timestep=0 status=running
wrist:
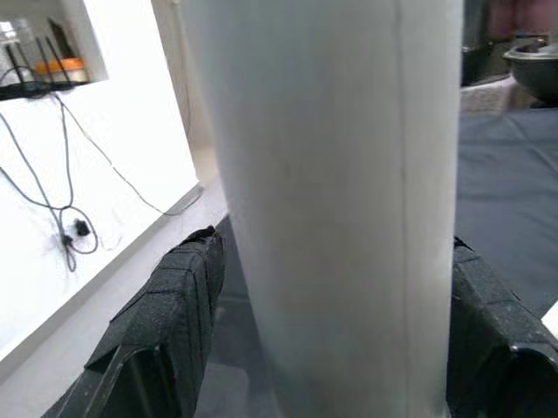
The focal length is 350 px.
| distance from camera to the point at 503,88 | 0.881 m. |
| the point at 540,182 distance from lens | 0.398 m. |
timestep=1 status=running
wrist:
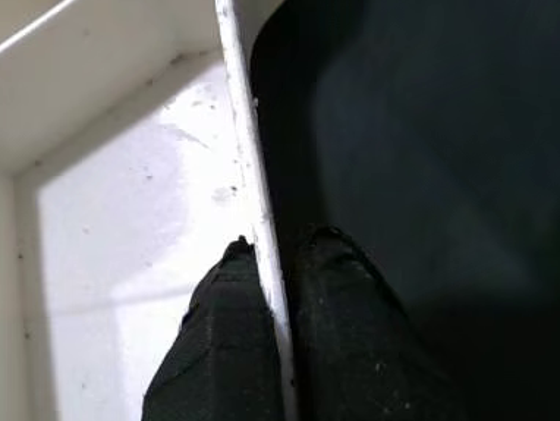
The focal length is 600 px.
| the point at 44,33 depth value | 0.120 m. |
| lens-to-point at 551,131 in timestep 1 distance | 0.119 m. |
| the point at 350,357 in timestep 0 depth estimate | 0.064 m. |
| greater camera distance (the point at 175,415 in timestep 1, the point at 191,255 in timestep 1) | The point at 191,255 in timestep 1. |
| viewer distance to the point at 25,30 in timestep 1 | 0.119 m. |
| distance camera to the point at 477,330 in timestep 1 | 0.113 m. |
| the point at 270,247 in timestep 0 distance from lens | 0.061 m. |
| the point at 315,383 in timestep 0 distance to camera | 0.069 m. |
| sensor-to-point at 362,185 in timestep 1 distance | 0.123 m. |
